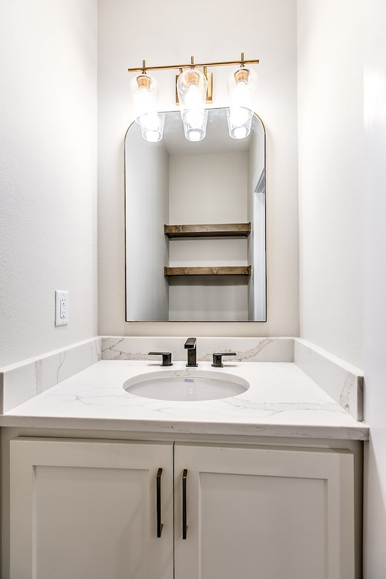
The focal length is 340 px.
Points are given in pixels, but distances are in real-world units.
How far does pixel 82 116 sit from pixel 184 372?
1074 mm

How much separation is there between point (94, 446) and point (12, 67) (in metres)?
0.98

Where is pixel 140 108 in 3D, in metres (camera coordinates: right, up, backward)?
(-0.21, 0.74, -1.38)

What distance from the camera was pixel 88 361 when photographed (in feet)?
4.28

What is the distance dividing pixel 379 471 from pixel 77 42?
1.65 m

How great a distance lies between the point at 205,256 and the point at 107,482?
90 cm

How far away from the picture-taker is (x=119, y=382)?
3.61ft

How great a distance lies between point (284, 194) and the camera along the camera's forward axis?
142 cm

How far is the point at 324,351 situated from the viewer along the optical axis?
1.04 m

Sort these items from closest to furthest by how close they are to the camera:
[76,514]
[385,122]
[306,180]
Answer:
1. [385,122]
2. [76,514]
3. [306,180]

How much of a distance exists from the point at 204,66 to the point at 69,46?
0.52m

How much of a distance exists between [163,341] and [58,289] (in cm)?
48

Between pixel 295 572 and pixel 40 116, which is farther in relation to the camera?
pixel 40 116

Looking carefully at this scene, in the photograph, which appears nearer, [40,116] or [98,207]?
[40,116]

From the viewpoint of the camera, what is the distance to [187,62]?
1.45 metres

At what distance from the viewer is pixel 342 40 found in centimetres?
89

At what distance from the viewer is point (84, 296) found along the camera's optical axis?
1.33m

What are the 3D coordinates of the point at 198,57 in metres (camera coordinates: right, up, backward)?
(0.02, 0.99, -1.44)

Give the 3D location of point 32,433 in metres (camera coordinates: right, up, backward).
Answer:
(-0.40, -0.36, -0.83)

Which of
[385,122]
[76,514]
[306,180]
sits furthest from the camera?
[306,180]

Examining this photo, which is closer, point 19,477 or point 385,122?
point 385,122

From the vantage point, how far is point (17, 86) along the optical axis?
901mm

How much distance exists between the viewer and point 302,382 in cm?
108
